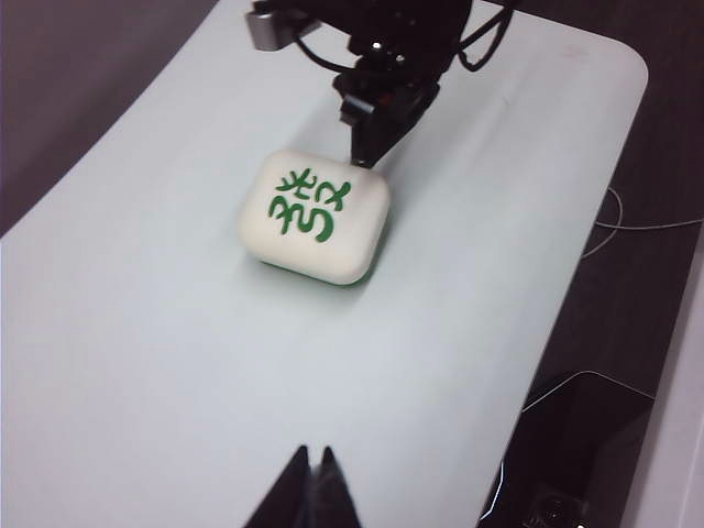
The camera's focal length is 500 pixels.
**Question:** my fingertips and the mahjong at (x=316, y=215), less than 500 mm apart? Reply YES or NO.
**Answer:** YES

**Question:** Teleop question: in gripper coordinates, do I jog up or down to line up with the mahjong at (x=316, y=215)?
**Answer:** down

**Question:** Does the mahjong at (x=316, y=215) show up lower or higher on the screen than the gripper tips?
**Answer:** higher

